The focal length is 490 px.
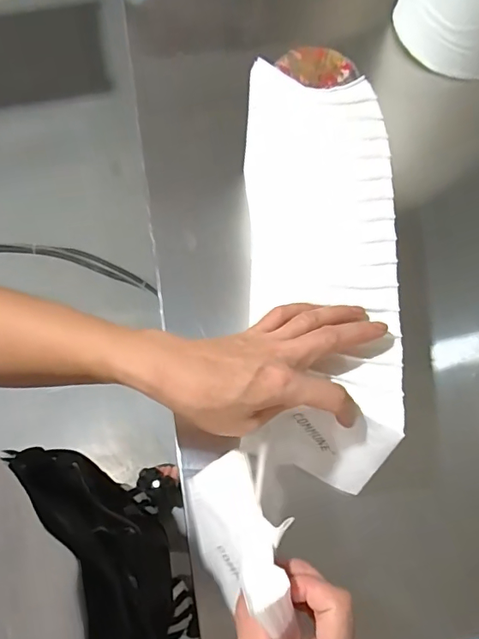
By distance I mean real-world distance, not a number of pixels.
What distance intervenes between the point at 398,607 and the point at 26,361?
38.3cm

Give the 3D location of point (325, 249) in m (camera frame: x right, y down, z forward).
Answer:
(0.069, -0.049, 0.411)

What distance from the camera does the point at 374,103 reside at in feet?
1.550

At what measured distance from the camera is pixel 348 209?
0.414 m

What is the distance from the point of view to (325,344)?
1.107ft

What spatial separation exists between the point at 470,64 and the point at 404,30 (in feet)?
0.302

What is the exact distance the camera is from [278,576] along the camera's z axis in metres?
0.267

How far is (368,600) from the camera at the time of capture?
1.349ft

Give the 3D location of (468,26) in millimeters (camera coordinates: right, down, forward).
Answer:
(253, -312, 600)

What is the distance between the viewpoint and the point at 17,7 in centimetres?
223.6

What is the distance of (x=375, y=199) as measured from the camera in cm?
42.2

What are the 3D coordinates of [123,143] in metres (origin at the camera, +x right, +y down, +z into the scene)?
(-0.370, -0.518, 1.631)

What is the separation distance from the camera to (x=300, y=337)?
0.341m

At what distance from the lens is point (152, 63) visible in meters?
0.833
